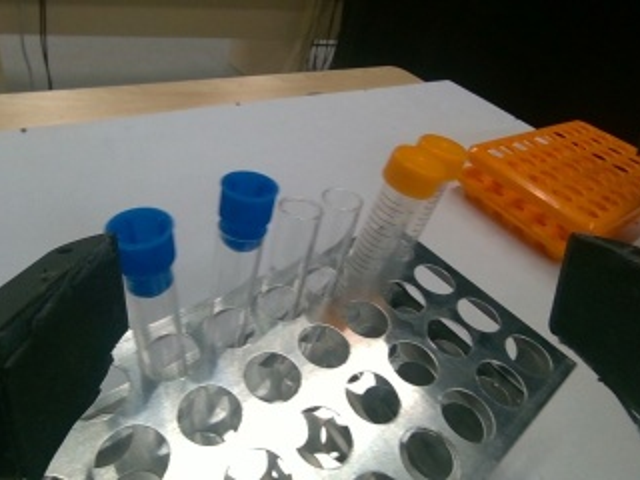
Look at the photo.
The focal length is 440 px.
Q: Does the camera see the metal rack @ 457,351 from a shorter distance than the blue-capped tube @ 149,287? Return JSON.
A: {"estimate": false}
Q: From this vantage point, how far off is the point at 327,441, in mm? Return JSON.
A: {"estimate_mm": 128}
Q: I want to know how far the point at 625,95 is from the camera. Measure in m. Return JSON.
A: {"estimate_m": 1.013}
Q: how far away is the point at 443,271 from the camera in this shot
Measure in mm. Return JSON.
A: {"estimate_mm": 204}
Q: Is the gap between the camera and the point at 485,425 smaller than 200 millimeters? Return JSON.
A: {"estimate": true}
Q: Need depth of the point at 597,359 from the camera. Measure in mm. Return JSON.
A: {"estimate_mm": 88}
